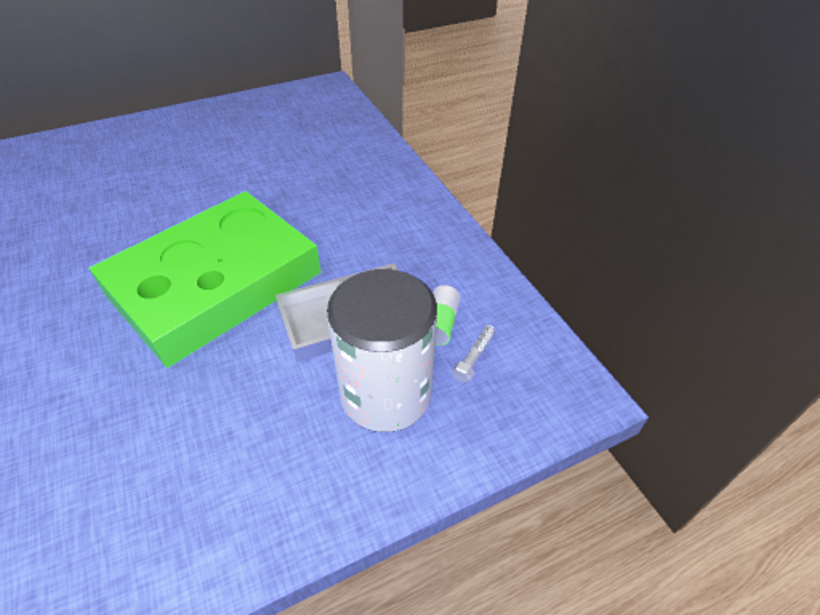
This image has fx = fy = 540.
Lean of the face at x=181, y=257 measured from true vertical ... 89 deg
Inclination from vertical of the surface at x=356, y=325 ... 89 deg
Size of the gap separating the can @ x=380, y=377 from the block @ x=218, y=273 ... 111 mm
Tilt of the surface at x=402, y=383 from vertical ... 0 deg
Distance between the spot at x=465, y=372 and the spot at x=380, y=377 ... 102 mm
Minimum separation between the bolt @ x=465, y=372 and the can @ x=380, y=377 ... 19 mm
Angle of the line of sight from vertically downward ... 42 deg
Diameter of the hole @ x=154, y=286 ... 28 mm
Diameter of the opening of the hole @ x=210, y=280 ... 24 mm
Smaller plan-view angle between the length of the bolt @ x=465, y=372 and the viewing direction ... 30 deg
